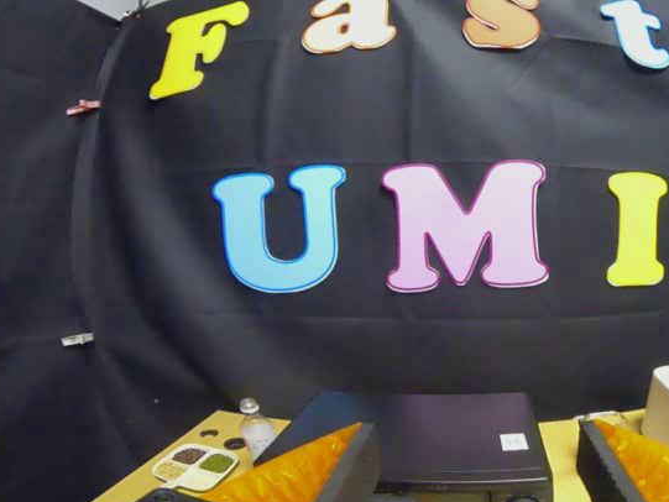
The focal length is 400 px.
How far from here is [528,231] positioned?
31.35 inches

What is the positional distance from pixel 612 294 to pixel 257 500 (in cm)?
92.0

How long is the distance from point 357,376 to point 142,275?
62.0 cm

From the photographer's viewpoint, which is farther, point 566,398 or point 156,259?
point 156,259

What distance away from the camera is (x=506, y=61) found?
796mm

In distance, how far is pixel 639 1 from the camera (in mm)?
685

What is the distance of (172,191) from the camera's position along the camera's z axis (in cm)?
97.6

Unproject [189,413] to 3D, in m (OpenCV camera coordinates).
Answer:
(-0.433, 0.481, 0.981)

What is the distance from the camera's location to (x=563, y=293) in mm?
777

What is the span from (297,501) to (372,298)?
2.600 ft

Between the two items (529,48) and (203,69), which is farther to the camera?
(203,69)

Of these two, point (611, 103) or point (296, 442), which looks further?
point (611, 103)

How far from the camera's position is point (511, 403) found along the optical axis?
460 millimetres

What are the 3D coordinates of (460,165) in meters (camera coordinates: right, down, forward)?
(0.263, -0.216, 0.827)

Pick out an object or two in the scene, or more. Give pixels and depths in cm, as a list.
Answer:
- black toaster oven [463, 475]: 32.8 cm
- white divided dish [196, 466]: 64.2 cm
- small plastic bottle [257, 427]: 56.8 cm

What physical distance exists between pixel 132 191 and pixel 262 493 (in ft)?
3.492

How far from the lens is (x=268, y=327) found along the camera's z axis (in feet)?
3.044

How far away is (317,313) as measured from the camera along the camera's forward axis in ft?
2.967
